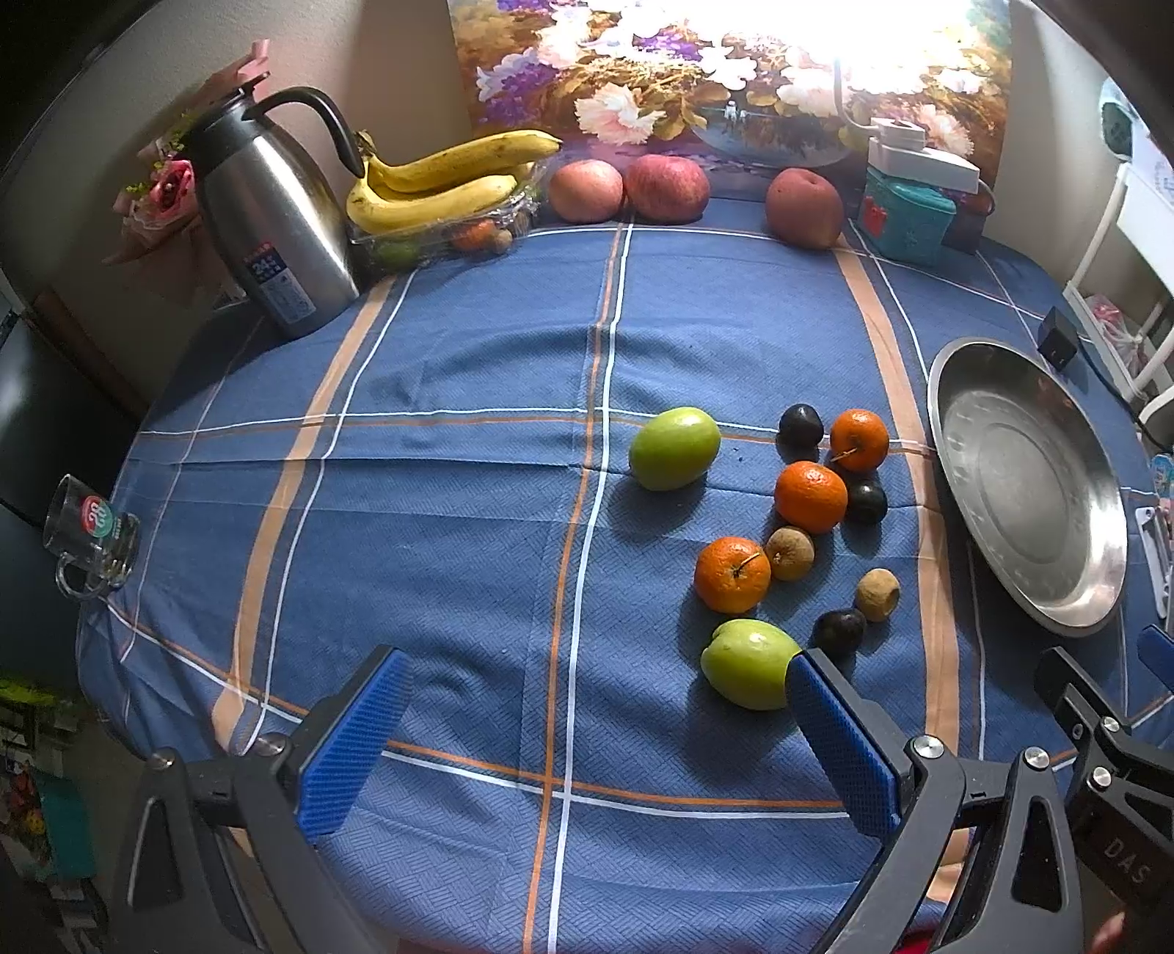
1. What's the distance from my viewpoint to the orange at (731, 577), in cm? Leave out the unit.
19.7
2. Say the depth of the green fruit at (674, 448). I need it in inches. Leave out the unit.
8.8
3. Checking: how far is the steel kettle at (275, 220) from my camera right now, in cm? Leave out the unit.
25.5
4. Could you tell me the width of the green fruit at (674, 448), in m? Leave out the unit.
0.051
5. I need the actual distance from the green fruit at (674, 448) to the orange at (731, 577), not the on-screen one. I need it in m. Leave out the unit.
0.070
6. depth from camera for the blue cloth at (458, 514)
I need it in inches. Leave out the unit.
10.0
